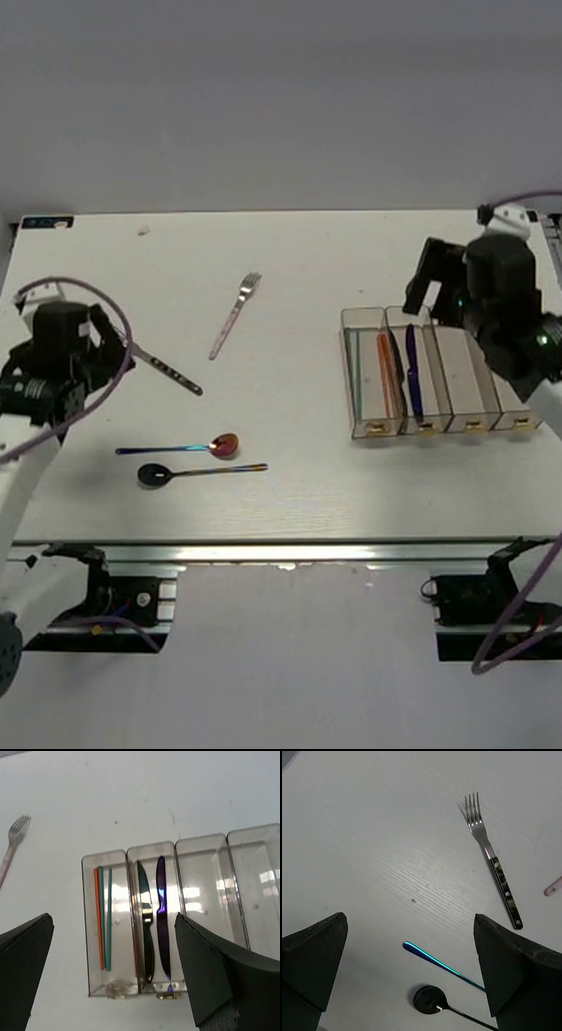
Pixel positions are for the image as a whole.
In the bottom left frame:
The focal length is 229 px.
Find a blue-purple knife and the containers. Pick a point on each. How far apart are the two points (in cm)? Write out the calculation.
Blue-purple knife: at (162, 909), depth ≈ 40.5 cm
Containers: at (263, 833), depth ≈ 36.1 cm
Difference in the image plane ≈ 19.8 cm
Depth difference = 40.5 - 36.1 = 4.4 cm
Straight-line distance = √(difference in the image plane² + depth difference²) = √(19.8² + 4.4²) = 20.3 cm
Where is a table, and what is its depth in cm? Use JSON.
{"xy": [112, 791], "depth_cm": 47.2}
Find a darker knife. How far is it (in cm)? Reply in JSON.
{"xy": [146, 926], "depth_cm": 40.5}
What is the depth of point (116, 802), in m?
0.47
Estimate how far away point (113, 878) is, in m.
0.44
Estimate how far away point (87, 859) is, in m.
0.45
